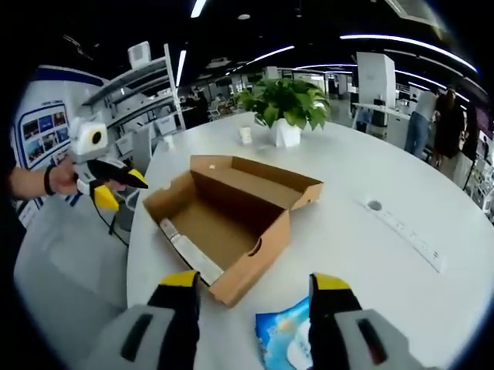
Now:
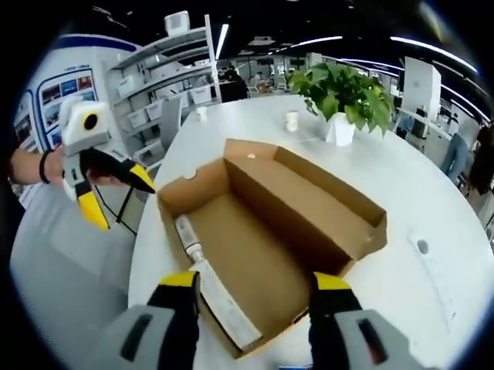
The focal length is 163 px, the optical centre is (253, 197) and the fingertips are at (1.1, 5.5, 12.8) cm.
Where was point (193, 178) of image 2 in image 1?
[169, 188]
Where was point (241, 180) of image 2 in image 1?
[206, 184]
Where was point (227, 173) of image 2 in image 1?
[194, 182]
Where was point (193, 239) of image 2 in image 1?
[174, 231]
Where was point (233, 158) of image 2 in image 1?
[198, 169]
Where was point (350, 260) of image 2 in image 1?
[283, 210]
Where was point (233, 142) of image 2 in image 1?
[196, 158]
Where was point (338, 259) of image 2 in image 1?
[277, 214]
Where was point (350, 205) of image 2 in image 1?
[288, 184]
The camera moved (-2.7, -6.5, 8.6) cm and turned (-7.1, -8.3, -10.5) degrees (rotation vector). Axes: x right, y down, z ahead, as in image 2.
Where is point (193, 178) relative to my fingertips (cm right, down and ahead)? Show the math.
Match in image 1: (169, 188)
Lens distortion: too large to triangulate
Depth: about 29.7 cm
Right of the camera: about -11.6 cm
Down from the camera: about -3.8 cm
From the fingertips = (right, down, depth) - fingertips = (-11.6, -3.8, 29.7) - (1.1, 5.5, 12.8) = (-12.7, -9.3, 16.9) cm
Would the fingertips close on that exact spot? no
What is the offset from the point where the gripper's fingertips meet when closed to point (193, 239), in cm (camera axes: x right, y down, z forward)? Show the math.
Match in image 1: (174, 231)
Lens distortion: small
With the camera's turn undone = (174, 231) rotated by (7.1, 8.3, 10.5) degrees = (199, 197)
Parallax in y = 197 - 239 = -42 px
Pixels from centre = 197 - 197 = 0 px
Depth = (focal length * move down - pixels from centre * move ahead) / parallax = (163 * (-6.5) - 0 * 8.6) / (-42) = (-1059.5 - 0) / (-42) = -1059.5 / (-42) = 25.2 cm
Right of the camera: about -10.0 cm
Down from the camera: about 6.9 cm
From the fingertips = (right, down, depth) - fingertips = (-10.0, 6.9, 25.2) - (1.1, 5.5, 12.8) = (-11.1, 1.4, 12.4) cm
Would the fingertips close on that exact spot? no
